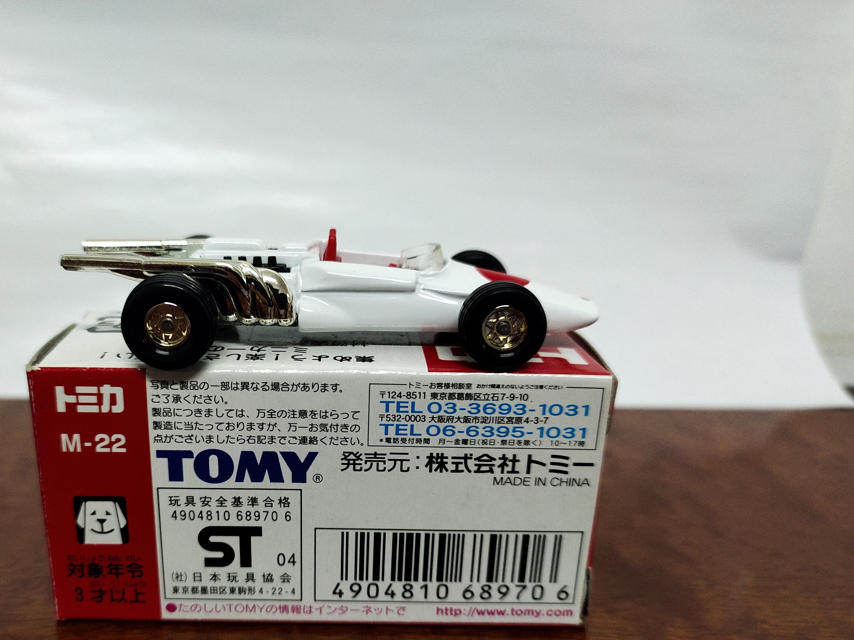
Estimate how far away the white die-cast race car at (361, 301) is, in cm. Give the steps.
Opposite edges: (122, 307), (593, 304)
Physical size ≈ 7.1 cm
Size in the image = √((593 − 122)² + (307 − 304)²) = 471 px
Focal length ≈ 810 px
Distance from the camera = focal length × physical size ÷ size in the image = 810 × 7.1 ÷ 471 = 12.2 cm
